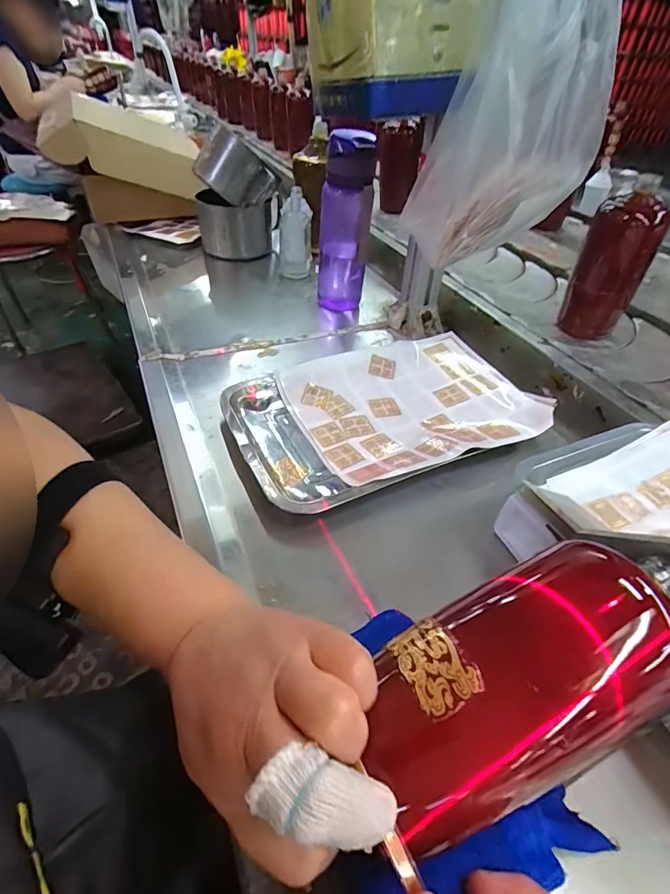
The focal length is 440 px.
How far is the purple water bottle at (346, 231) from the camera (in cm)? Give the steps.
Opposite edges: (352, 129), (337, 312)
Physical size ≈ 26.7 cm
Size in pixels = sqrt((352 - 337)^2 + (312 - 129)^2) = 184 px
Distance from the camera = focal length * physical size / size in pixels = 440 * 26.7 / 184 = 63.8 cm
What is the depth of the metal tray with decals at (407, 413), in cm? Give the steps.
Opposite edges: (260, 490), (554, 400)
Physical size ≈ 34.6 cm
Size in pixels = sqrt((554 - 260)^2 + (490 - 400)^2) = 307 px
Distance from the camera = focal length * physical size / size in pixels = 440 * 34.6 / 307 = 49.6 cm
